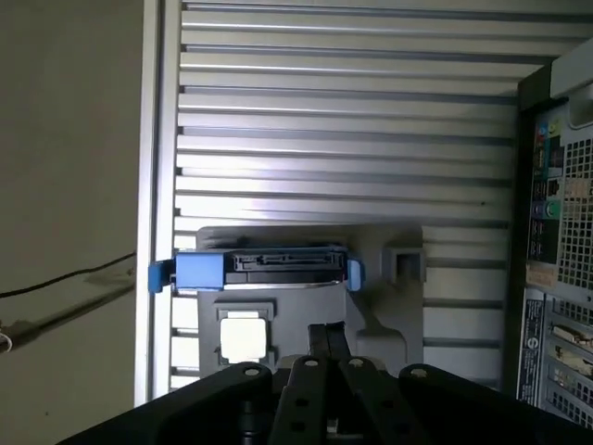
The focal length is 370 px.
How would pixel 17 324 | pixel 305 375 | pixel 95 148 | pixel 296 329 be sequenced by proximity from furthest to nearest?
pixel 95 148 > pixel 17 324 > pixel 296 329 > pixel 305 375

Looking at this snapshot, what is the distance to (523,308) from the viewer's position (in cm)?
33.0

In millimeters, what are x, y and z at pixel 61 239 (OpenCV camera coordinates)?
(-749, 38, 1162)

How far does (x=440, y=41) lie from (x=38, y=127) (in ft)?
4.19

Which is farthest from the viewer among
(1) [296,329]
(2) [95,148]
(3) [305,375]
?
(2) [95,148]

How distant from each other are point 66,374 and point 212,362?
1.10 m

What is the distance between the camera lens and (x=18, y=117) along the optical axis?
1174mm

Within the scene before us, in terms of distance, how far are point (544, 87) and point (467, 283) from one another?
0.596 feet

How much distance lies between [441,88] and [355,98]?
83 millimetres

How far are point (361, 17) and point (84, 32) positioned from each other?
1166 mm

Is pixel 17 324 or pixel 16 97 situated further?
pixel 16 97

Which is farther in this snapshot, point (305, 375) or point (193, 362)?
point (193, 362)

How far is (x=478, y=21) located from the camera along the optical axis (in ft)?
1.14

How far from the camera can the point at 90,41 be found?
115.3 centimetres

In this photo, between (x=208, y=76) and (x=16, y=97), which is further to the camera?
(x=16, y=97)

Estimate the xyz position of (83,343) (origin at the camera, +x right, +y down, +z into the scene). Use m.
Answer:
(-0.677, 0.369, 1.160)

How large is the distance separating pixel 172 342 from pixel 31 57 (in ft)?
4.17

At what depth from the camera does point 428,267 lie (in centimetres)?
35.4

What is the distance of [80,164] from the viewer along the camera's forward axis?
1.16 m

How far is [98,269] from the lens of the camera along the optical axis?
114.3 cm

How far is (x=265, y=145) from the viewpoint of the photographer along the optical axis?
35.5cm

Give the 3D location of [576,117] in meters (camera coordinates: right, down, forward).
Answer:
(0.209, -0.082, 0.270)

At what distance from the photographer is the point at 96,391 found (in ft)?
3.81
